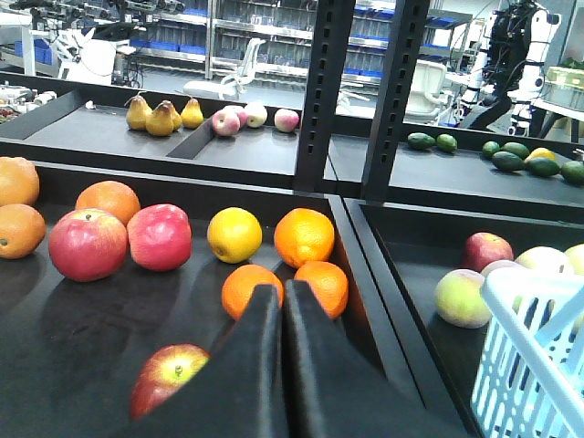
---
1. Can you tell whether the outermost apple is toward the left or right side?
left
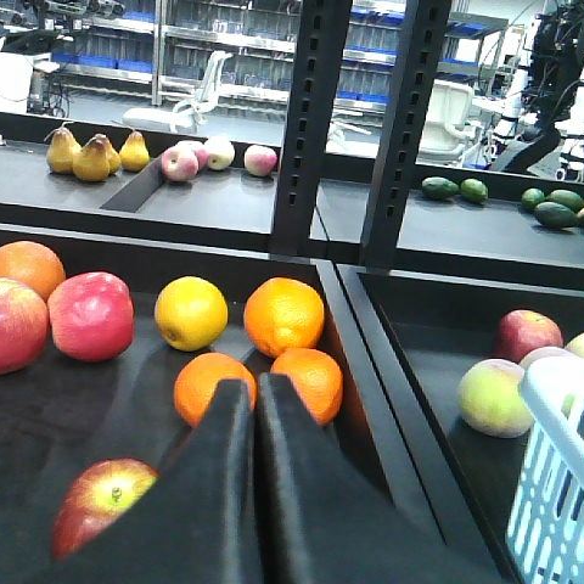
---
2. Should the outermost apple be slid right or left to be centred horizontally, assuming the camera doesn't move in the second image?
right
